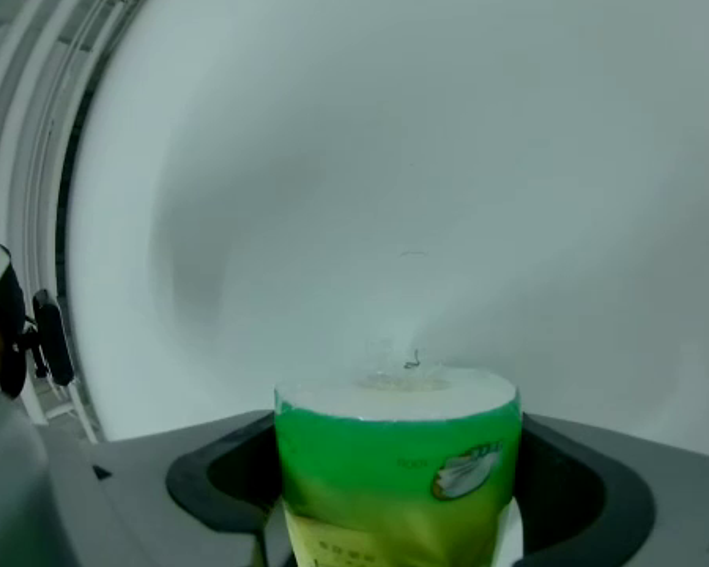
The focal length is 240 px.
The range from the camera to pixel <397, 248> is 13 centimetres.
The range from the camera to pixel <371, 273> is 14 centimetres.
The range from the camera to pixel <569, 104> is 8 centimetres.
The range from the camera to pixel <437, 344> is 13 centimetres.
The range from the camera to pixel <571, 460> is 3 centimetres.
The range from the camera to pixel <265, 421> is 7 centimetres.
